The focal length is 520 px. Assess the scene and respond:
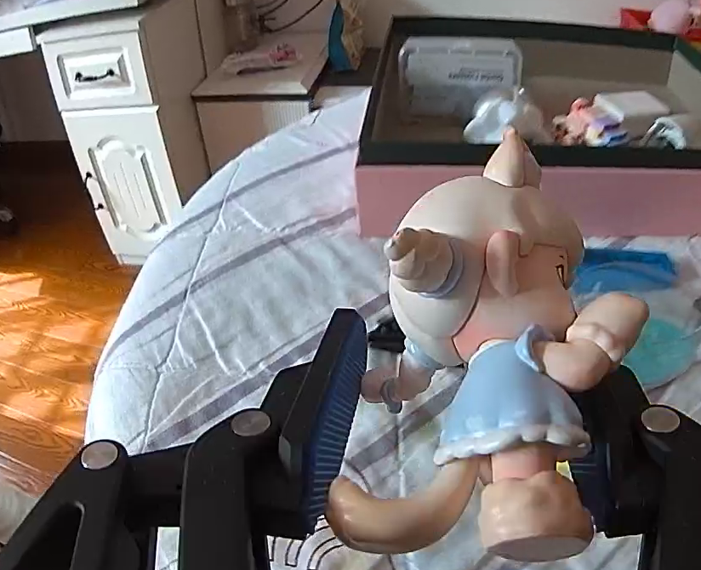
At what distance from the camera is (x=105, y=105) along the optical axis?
3.396 feet

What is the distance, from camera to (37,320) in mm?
1253

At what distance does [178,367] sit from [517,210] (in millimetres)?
184

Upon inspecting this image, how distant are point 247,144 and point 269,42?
315 millimetres

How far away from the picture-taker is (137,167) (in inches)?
45.00

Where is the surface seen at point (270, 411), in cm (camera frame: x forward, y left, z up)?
(9.0, 1.5, -2.2)

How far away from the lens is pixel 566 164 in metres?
0.248

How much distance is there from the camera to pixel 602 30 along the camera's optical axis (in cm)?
39.2

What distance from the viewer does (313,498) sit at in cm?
7.9

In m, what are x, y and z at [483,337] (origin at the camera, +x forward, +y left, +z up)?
(0.094, -0.024, -0.010)

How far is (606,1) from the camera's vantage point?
1162mm

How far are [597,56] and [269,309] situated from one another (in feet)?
1.232

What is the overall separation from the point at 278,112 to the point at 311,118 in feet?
2.641

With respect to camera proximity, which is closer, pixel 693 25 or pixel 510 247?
pixel 510 247

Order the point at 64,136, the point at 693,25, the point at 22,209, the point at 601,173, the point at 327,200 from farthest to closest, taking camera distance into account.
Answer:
the point at 64,136
the point at 22,209
the point at 693,25
the point at 327,200
the point at 601,173

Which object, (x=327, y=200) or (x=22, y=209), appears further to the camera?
(x=22, y=209)

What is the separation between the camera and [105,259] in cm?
141.1

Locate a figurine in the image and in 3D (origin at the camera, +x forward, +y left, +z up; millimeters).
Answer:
[504,342], at (92, -27, -11)
